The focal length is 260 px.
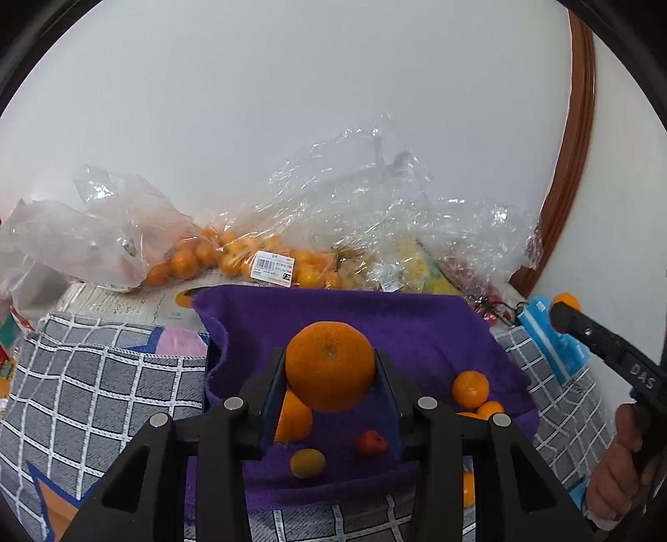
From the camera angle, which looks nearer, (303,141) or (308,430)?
(308,430)

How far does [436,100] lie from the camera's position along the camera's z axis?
0.303 m

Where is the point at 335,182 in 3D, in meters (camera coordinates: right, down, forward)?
(0.009, -0.142, 0.319)

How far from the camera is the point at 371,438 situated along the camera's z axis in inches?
6.72

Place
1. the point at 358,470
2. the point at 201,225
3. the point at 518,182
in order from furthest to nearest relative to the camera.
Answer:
the point at 518,182
the point at 201,225
the point at 358,470

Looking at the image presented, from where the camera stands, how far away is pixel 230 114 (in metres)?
0.273

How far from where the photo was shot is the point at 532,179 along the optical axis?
419 millimetres

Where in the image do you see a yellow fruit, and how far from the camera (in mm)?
(307,463), 148 mm

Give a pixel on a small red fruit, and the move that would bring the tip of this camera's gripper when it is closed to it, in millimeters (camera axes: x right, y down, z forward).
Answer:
(371,443), offset (32, 81, 37)

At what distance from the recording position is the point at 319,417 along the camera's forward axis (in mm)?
198

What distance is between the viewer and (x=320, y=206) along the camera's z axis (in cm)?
33.3

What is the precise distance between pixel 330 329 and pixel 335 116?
330mm

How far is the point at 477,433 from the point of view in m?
0.063

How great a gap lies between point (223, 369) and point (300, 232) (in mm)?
214

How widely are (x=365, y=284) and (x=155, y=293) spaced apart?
0.273 metres

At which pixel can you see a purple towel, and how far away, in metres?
(346, 313), 0.297 metres

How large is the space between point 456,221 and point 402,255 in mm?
96

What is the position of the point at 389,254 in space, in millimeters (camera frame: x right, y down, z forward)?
(85, -50, 353)

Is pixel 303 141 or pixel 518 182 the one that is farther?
pixel 518 182

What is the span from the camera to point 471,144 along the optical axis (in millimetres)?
357
